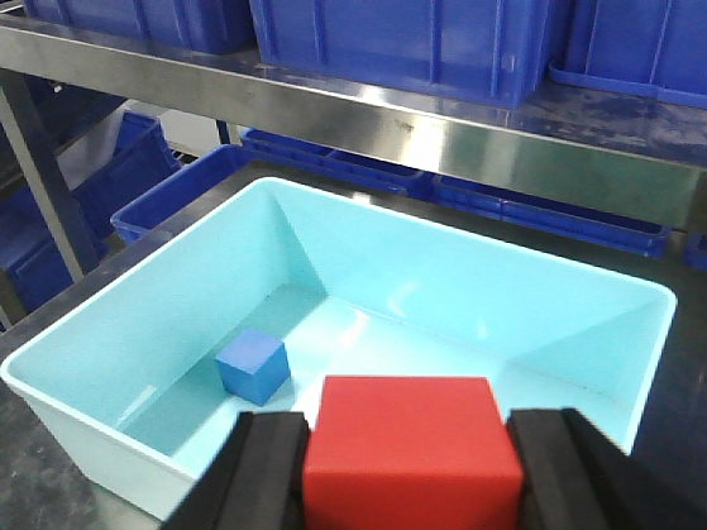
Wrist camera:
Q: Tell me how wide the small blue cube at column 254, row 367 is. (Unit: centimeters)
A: 5.3 cm.
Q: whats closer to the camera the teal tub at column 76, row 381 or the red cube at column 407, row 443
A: The red cube.
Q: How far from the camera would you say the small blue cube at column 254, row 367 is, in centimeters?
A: 41.9 cm.
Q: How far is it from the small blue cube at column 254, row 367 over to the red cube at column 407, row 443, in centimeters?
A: 33.4 cm.
